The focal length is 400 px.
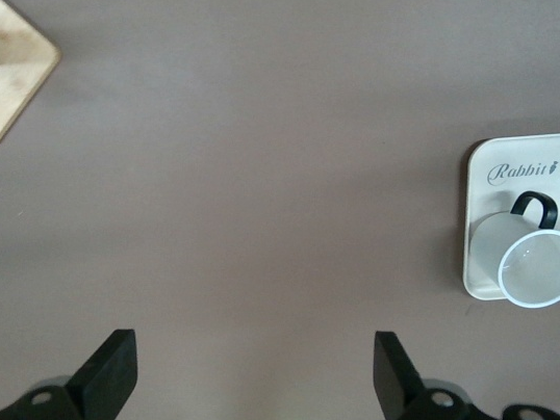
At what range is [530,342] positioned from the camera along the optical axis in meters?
0.581

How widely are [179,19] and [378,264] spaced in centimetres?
39.6

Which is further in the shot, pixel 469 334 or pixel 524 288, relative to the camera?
pixel 469 334

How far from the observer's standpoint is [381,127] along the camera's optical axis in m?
0.495

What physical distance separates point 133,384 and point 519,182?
0.520m

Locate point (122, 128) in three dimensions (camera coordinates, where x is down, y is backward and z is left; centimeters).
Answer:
(-10.1, -49.7, 19.6)

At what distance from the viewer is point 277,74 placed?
0.477m

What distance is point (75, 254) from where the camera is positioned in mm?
546

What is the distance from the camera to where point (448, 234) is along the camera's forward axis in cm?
53.5

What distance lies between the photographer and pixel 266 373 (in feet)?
1.965

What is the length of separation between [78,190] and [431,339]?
52.7 centimetres

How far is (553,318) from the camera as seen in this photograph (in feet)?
1.870

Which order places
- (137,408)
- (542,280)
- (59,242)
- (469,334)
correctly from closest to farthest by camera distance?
(542,280) < (59,242) < (469,334) < (137,408)

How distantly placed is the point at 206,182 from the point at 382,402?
41.3 cm

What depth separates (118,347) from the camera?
0.136 m

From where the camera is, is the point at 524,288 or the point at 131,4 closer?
the point at 131,4

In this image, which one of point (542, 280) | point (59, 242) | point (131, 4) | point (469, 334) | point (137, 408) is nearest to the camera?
point (131, 4)

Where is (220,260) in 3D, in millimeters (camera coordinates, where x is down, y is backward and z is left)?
(68, -547, 81)

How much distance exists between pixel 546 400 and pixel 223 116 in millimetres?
631

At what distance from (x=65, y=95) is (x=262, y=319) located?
38.9 centimetres

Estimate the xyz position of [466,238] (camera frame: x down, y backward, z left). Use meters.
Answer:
(0.037, -0.526, -0.244)

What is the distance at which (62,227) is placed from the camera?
1.754 ft

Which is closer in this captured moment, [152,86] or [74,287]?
[152,86]
